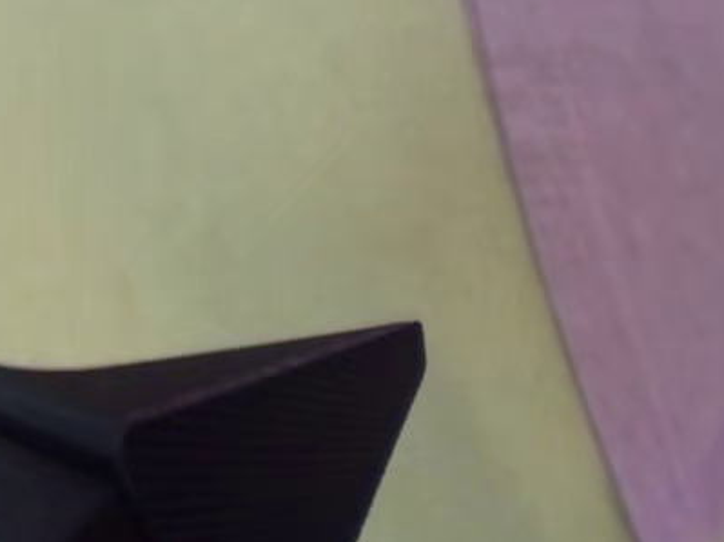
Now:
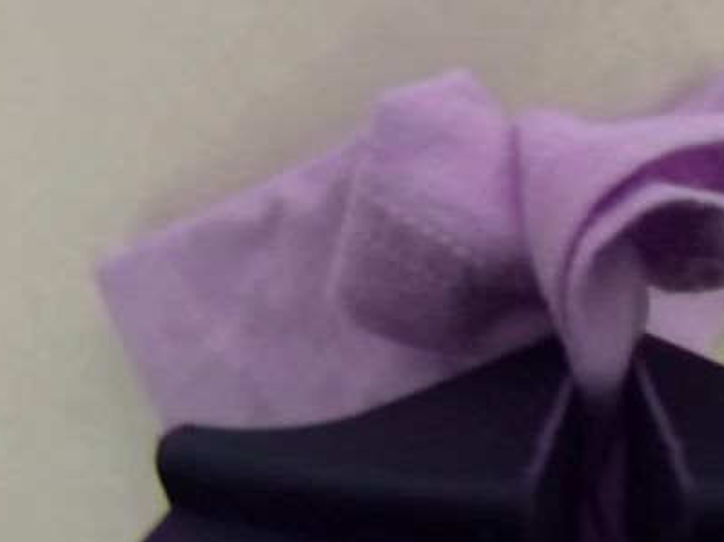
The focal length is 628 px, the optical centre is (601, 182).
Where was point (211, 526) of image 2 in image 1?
on the gripper
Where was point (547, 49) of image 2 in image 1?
out of view
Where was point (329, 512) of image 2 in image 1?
on the gripper
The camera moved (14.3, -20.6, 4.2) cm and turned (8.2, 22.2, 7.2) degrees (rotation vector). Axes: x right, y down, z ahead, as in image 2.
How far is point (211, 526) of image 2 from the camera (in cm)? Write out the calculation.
Same point in image 1: it moves with the camera, so can't triangulate
Depth ≈ 3.9 cm
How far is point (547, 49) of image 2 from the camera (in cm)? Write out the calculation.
Same point in image 1: out of view, so can't triangulate
Depth ≈ 34.1 cm
